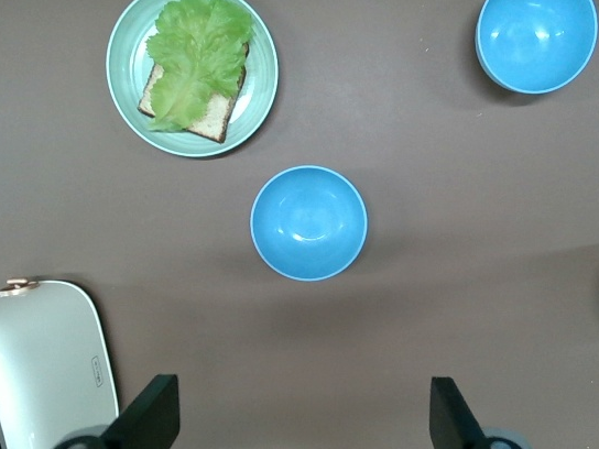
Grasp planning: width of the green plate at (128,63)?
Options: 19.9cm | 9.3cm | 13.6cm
19.9cm

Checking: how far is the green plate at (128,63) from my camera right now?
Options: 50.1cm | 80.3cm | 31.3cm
50.1cm

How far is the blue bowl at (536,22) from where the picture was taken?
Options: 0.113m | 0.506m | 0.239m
0.506m

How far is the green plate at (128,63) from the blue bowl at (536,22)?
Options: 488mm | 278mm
488mm

